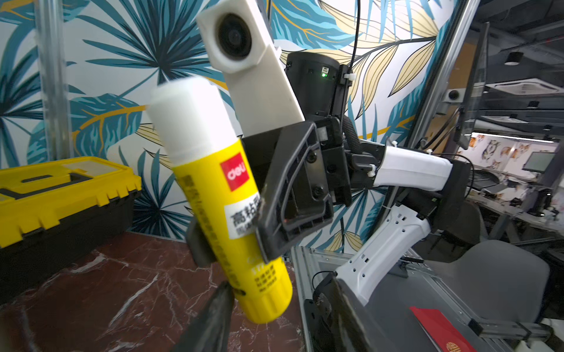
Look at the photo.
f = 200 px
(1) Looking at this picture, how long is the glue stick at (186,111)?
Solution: About 8.9 cm.
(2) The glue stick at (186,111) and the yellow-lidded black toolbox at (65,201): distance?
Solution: About 53.0 cm.
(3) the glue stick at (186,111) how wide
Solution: About 2.3 cm.
